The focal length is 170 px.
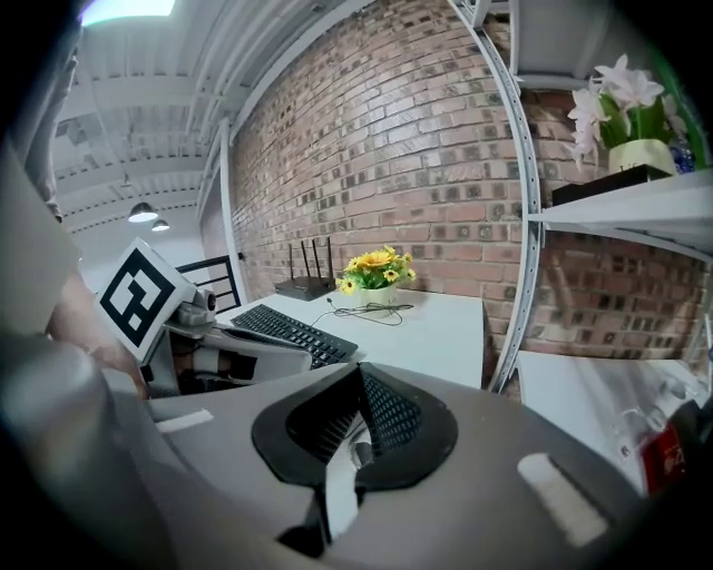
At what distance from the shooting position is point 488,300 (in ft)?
1.50

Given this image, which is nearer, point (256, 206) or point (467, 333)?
point (467, 333)

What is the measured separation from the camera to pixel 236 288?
1.66 metres

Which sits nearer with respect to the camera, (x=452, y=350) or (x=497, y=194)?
(x=452, y=350)

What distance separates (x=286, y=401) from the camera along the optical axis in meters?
0.06

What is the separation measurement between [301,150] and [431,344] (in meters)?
1.07

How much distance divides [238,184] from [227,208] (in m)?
0.30

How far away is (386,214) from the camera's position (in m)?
0.60

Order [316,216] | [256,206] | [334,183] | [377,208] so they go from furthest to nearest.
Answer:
[256,206] → [316,216] → [334,183] → [377,208]

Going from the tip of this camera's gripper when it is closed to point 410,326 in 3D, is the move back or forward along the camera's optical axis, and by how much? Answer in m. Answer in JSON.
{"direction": "forward", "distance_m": 0.274}

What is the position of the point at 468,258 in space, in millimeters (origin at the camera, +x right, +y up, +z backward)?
(343, 70, -468)

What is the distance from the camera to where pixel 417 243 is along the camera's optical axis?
557 mm

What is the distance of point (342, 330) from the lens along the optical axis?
40.2 centimetres

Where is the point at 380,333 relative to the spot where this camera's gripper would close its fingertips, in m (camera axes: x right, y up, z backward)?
(0.057, -0.067, -0.265)

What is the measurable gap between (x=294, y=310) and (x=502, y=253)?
68.4cm

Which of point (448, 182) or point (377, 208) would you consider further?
point (377, 208)

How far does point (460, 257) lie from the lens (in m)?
0.48

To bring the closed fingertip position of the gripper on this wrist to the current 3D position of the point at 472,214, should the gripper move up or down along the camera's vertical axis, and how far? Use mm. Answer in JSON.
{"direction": "up", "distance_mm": 253}

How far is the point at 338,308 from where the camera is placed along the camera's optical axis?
1.724 feet

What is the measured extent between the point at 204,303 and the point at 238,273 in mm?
1806

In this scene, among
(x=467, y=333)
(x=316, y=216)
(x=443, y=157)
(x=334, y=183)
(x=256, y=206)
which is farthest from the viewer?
(x=256, y=206)

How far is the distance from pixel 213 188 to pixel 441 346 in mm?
3775

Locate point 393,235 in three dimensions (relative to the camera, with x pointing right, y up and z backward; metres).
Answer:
(0.130, 0.169, -0.602)

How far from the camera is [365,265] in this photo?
422 mm

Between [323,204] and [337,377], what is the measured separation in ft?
2.71

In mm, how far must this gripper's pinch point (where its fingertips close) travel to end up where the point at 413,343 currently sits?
255

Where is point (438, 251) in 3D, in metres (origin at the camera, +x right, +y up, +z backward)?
(0.264, 0.100, -0.520)
